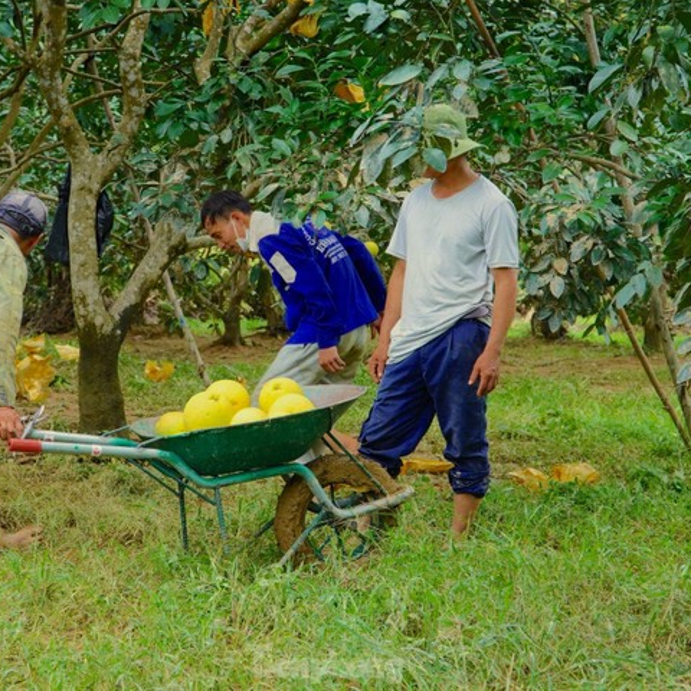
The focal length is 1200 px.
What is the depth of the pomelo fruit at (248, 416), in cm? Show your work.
Opposite edges: (230, 422), (267, 415)
Real span ≈ 13.4 cm
Span in the image = √((267 - 230)² + (422 - 415)²) = 38 px
Distance from the camera = focal length × real span / span in the image = 1200 × 13.4 / 38 = 423.2 cm
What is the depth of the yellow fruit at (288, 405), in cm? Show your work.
Opposite edges: (267, 411), (313, 402)
Real span ≈ 16.5 cm
Span in the image = √((313 - 267)² + (411 - 402)²) = 47 px
Distance from the camera = focal length × real span / span in the image = 1200 × 16.5 / 47 = 421.3 cm
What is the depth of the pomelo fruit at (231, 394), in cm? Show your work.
Opposite edges: (213, 381), (249, 406)
Real span ≈ 16.1 cm
Span in the image = √((249 - 213)² + (406 - 381)²) = 44 px
Distance from the camera = focal length × real span / span in the image = 1200 × 16.1 / 44 = 439.1 cm
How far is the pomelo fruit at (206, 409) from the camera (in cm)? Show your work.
Opposite edges: (182, 409), (235, 409)
Real span ≈ 19.3 cm
Span in the image = 235 - 182 = 53 px
Distance from the camera = focal length × real span / span in the image = 1200 × 19.3 / 53 = 437.0 cm
